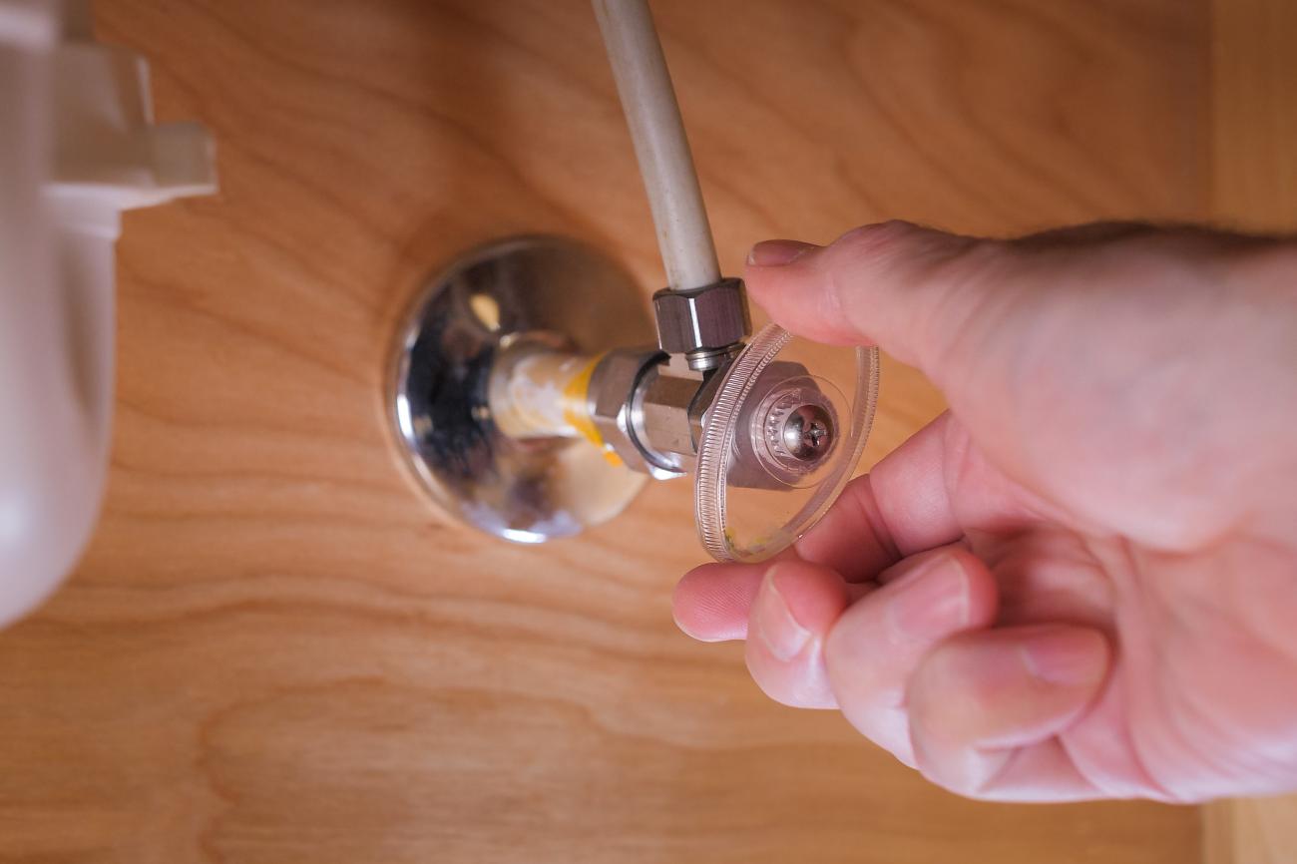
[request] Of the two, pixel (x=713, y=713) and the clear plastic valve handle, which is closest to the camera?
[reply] clear plastic valve handle
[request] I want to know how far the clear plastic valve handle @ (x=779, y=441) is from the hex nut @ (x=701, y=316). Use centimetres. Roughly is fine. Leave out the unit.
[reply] 3
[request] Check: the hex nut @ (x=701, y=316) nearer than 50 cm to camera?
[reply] yes
